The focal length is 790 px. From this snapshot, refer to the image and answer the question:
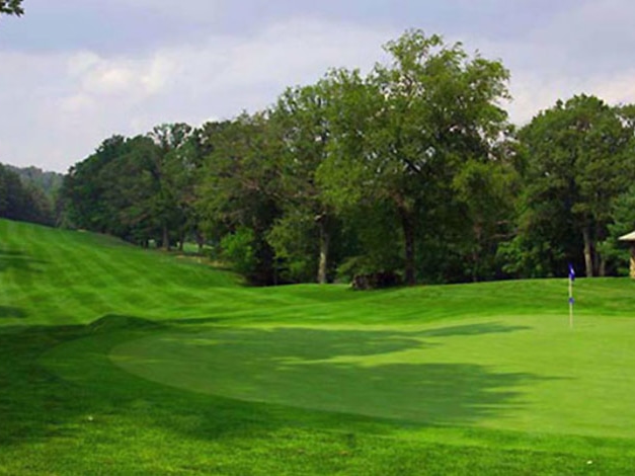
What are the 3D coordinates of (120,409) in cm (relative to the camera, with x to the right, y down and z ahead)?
(-257, 223, 1030)

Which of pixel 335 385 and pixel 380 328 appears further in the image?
pixel 380 328

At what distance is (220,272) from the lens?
6496 cm

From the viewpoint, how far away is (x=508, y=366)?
605 inches

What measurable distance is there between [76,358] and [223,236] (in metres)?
57.6

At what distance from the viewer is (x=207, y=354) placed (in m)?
17.1

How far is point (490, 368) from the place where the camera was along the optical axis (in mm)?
15101

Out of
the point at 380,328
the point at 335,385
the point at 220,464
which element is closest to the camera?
the point at 220,464

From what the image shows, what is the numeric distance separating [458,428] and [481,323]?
16.4 meters

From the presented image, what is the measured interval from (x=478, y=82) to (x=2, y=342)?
113 ft

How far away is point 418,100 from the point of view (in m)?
46.1

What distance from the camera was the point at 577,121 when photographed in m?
69.6

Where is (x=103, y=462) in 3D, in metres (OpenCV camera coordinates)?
(-2.08, 2.19, 7.73)

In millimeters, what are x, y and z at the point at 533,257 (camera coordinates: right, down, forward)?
(19374, 1771, 70549)

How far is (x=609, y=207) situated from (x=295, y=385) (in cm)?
5870

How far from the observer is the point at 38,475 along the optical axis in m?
7.22

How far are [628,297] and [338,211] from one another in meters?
21.9

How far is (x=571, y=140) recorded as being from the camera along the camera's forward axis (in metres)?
68.4

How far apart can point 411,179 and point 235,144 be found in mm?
24247

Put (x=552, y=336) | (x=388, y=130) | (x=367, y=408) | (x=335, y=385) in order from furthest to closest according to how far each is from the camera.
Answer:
(x=388, y=130), (x=552, y=336), (x=335, y=385), (x=367, y=408)

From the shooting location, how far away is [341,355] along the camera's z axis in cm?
1715

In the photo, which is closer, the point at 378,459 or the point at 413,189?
the point at 378,459
